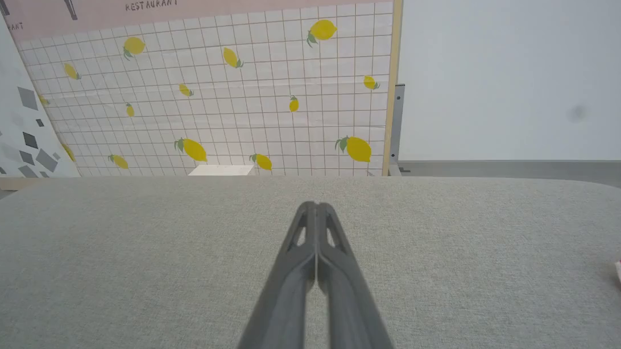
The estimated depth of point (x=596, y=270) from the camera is 9.6 inches.
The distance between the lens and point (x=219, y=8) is 28.4 inches.
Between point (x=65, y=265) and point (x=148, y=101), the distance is 29.0 inches.
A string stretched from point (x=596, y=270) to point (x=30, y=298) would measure 20.3 inches.
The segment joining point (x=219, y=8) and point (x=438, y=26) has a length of 24.2 inches.
